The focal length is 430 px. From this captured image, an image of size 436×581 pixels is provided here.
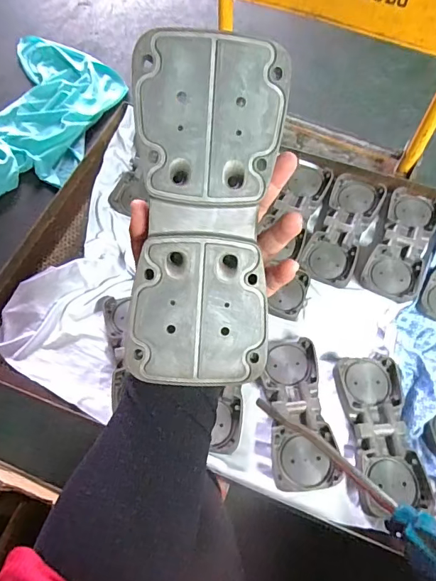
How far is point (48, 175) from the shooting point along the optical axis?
1147mm

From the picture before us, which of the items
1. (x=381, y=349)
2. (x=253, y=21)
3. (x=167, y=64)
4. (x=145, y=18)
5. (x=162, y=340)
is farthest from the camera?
(x=145, y=18)

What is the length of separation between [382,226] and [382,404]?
1.189 feet

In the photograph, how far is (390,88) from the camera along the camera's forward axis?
1.207 m

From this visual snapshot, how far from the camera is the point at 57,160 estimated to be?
45.70 inches

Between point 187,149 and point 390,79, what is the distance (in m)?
1.155

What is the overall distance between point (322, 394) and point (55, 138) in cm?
96.9

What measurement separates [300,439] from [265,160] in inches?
19.72

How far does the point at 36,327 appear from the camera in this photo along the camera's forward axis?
801 millimetres

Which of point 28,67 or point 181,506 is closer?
point 181,506

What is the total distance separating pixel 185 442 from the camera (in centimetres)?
32.0

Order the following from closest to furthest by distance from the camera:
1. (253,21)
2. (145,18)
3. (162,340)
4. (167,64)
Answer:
(167,64), (162,340), (253,21), (145,18)

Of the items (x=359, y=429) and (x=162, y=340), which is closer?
(x=162, y=340)

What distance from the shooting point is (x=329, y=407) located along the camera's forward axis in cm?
72.1

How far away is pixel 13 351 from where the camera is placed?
77.2cm

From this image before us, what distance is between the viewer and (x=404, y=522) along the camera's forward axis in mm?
214

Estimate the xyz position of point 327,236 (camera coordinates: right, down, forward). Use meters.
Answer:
(0.217, -0.107, 0.859)

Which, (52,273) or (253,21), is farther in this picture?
(253,21)

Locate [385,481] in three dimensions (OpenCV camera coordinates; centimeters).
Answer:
(24.4, 28.0, 63.1)

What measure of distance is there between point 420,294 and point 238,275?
612 millimetres

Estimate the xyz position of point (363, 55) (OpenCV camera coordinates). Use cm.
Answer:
(40.5, -65.1, 119.9)

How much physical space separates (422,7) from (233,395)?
660mm

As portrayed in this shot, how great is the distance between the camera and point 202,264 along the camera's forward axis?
11.77 inches
